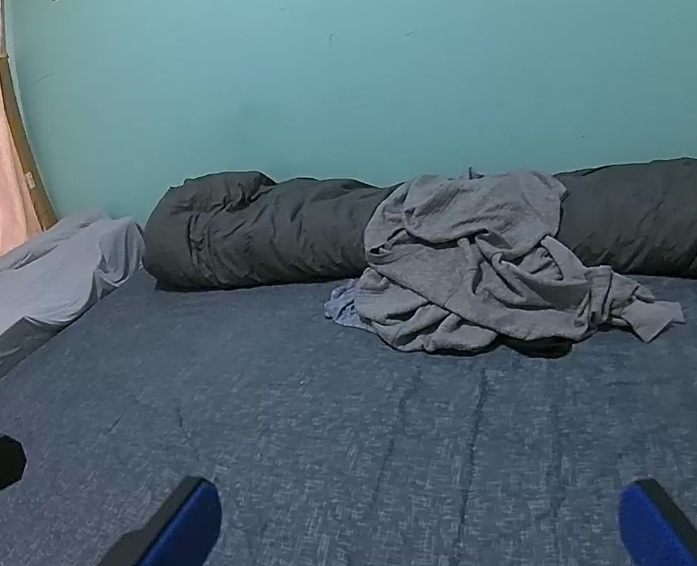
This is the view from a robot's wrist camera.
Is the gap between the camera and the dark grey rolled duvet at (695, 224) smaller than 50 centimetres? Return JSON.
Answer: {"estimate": false}
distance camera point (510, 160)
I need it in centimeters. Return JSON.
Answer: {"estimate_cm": 125.9}
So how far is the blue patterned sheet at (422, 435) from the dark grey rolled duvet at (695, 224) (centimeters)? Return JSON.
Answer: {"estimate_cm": 72.1}
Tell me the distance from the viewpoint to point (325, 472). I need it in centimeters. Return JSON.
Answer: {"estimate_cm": 59.5}
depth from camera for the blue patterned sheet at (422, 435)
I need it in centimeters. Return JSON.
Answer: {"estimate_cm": 62.9}
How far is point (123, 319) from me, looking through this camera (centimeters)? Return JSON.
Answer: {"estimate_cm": 117.2}
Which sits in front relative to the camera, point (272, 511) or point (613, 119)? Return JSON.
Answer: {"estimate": "point (272, 511)"}
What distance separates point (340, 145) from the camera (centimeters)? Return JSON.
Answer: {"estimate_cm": 140.6}
